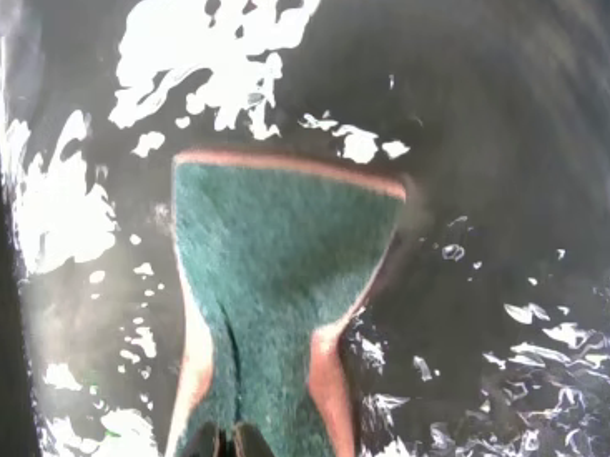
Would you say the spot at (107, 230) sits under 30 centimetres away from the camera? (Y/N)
Y

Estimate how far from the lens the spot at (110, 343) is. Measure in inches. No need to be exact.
6 inches

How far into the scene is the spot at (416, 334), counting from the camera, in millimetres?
158 millimetres

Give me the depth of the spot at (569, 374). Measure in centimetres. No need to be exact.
16 centimetres

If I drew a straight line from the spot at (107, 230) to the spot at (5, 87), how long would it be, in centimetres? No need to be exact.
5 centimetres

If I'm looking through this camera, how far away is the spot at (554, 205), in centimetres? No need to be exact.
15 centimetres

